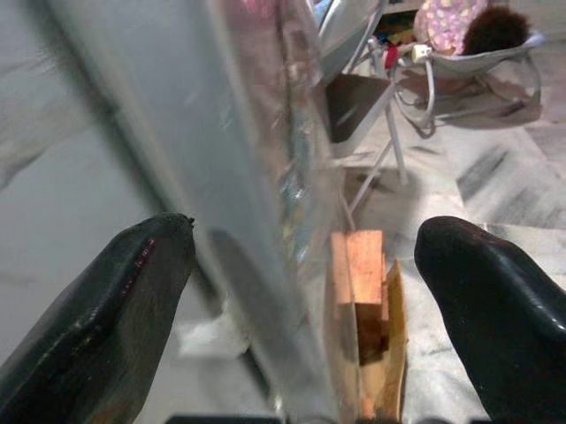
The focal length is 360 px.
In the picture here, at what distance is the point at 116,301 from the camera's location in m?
0.062

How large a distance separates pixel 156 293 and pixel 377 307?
0.723 metres

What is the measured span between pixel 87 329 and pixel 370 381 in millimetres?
836

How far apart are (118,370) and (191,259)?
0.043 meters

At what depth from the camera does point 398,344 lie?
2.617 ft

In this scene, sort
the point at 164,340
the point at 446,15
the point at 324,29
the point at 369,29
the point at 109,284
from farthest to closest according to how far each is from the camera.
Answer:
the point at 446,15, the point at 369,29, the point at 324,29, the point at 164,340, the point at 109,284

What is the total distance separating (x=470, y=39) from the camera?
1.152 meters

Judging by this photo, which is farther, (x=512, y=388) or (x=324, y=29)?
(x=324, y=29)

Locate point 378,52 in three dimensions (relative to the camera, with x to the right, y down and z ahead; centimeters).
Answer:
(25.4, -43.9, 97.4)

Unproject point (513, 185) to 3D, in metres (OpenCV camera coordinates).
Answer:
(0.700, -0.084, 1.098)

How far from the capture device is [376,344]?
2.685 feet

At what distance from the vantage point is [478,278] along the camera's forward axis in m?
0.075

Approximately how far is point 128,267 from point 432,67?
144.6 cm

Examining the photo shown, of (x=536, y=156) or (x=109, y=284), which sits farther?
(x=536, y=156)

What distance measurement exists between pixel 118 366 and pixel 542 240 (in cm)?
114.7

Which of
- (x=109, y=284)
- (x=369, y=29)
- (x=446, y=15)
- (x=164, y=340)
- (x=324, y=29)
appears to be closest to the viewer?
(x=109, y=284)

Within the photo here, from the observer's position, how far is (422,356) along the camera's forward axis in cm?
81.7

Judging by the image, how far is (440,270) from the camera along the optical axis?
0.091m

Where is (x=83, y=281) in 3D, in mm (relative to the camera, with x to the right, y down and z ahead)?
(-37, 13, 65)

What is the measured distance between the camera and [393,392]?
28.65 inches

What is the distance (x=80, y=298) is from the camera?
0.062 m

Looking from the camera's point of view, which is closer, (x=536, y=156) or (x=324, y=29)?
(x=324, y=29)

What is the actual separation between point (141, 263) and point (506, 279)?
0.070 m
